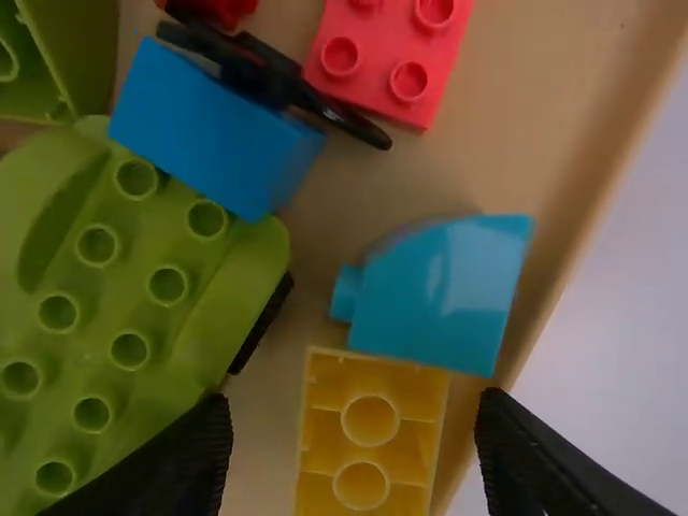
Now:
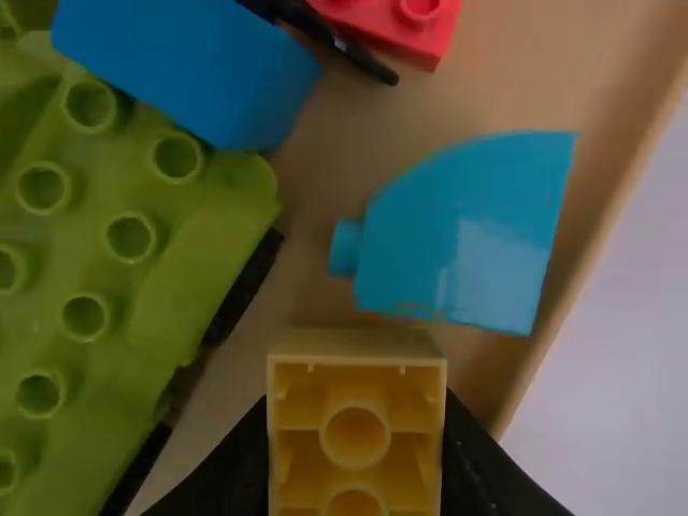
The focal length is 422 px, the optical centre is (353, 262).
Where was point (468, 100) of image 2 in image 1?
[451, 159]
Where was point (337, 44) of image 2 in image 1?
[337, 122]
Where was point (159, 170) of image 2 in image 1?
[192, 230]
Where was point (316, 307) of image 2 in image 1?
[320, 335]
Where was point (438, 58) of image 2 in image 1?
[425, 128]
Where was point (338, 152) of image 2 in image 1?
[339, 202]
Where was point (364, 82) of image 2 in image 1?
[362, 143]
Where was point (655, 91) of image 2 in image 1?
[610, 154]
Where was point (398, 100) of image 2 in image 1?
[391, 160]
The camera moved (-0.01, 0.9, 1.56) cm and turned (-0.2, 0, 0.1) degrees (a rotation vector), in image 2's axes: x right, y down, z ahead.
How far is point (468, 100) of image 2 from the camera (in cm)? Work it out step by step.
In image 1: (451, 159)
Lens distortion: small
With the camera's turn undone = (451, 159) rotated by (0.2, 0, -0.1) degrees = (451, 157)
Disparity in y = 157 - 100 = 57 px
Pixels from centre = 157 - 262 = -105 px
Depth = (focal length * move down - pixels from centre * move ahead) / disparity = (422 * 0.9 - (-105) * 1.56) / 57 = (379.8 - (-163.8)) / 57 = 543.6 / 57 = 9.5 cm
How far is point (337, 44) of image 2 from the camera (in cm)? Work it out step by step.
In image 1: (337, 122)
Lens distortion: small
With the camera's turn undone = (337, 122) rotated by (0.2, 0, -0.1) degrees = (337, 120)
Disparity in y = 120 - 44 = 76 px
Pixels from centre = 120 - 262 = -142 px
Depth = (focal length * move down - pixels from centre * move ahead) / disparity = (422 * 0.9 - (-142) * 1.56) / 76 = (379.8 - (-221.52)) / 76 = 601.32 / 76 = 7.9 cm
